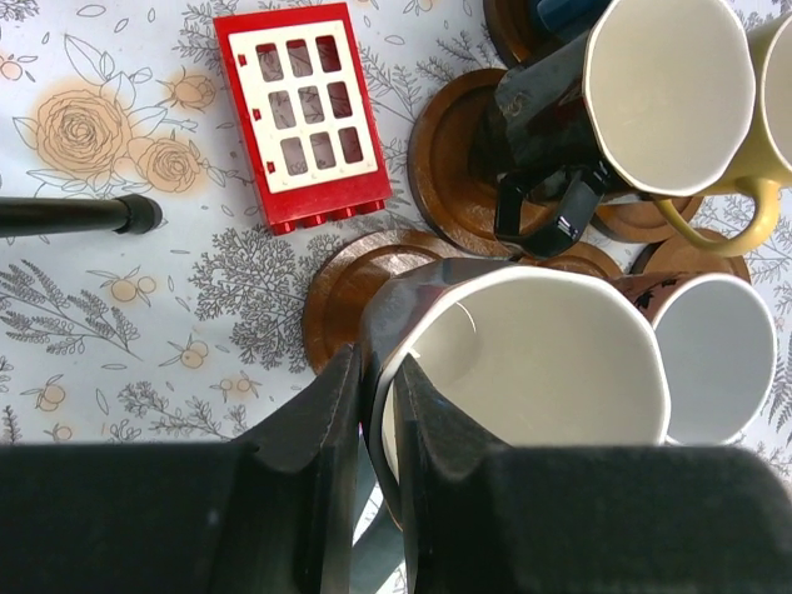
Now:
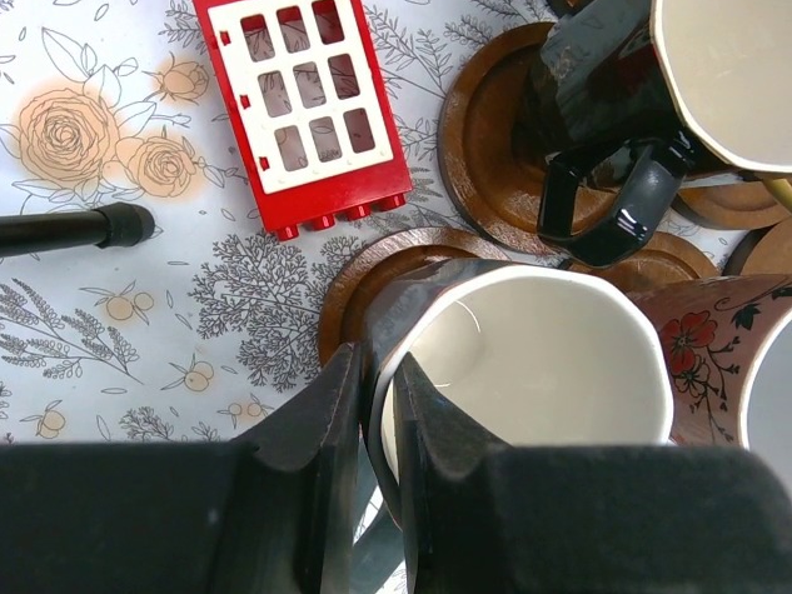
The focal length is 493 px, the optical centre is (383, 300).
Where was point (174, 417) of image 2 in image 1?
[170, 391]
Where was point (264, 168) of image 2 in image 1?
[270, 171]
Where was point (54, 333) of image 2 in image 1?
[59, 311]
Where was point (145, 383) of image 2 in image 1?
[144, 360]
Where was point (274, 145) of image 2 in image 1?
[280, 152]
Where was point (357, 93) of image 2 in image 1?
[350, 114]
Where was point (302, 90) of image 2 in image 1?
[303, 108]
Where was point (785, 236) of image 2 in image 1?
[672, 250]
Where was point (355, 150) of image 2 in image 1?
[347, 161]
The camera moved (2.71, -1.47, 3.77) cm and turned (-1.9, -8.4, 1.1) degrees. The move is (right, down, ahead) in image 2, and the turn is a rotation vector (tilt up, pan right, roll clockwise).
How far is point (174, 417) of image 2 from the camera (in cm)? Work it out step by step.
Same point in image 1: (170, 391)
Lens distortion: small
Without the rotation = (170, 391) rotated by (1.9, 8.4, -1.1) degrees = (254, 373)
Parallax in x = 254 - 174 = 80 px
Pixels from centre = 254 - 383 = -129 px
Depth = (focal length * move right - pixels from centre * move ahead) / parallax = (493 * 2.71 - (-129) * 3.77) / 80 = (1336.03 - (-486.33)) / 80 = 1822.36 / 80 = 22.8 cm
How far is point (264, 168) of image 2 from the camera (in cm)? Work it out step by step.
Same point in image 1: (270, 171)
Lens distortion: small
Without the rotation = (270, 171) rotated by (1.9, 8.4, -1.1) degrees = (341, 158)
Parallax in x = 341 - 264 = 77 px
Pixels from centre = 341 - 383 = -42 px
Depth = (focal length * move right - pixels from centre * move ahead) / parallax = (493 * 2.71 - (-42) * 3.77) / 77 = (1336.03 - (-158.34)) / 77 = 1494.37 / 77 = 19.4 cm
